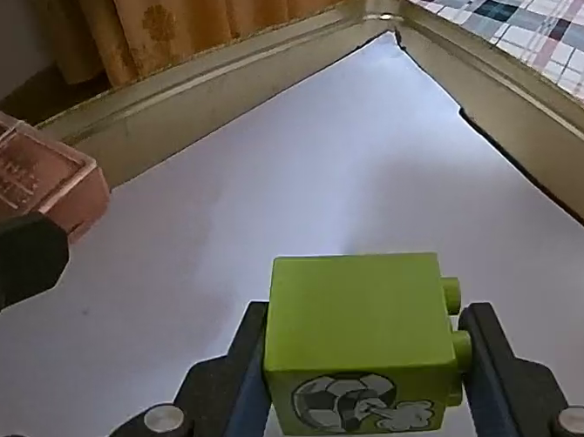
Prompt: Swinging the camera right or left: which one points it more away from the pink box at column 3, row 180?
Response: Right

Prompt: If the goal is to get the pink box at column 3, row 180 nearer the photo's vertical midline, should I tap its left or right side?
Response: Left

